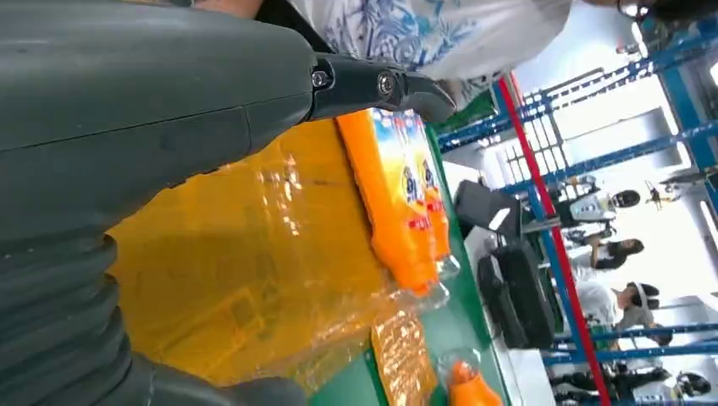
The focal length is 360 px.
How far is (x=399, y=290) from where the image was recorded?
0.458 m

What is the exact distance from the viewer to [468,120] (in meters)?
2.629

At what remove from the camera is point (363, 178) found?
40.1 centimetres

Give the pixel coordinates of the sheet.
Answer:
(255, 255)

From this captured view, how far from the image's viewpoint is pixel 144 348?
0.619 ft

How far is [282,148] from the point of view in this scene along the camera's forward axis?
34.4 cm

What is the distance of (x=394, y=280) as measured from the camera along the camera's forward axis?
0.454 m
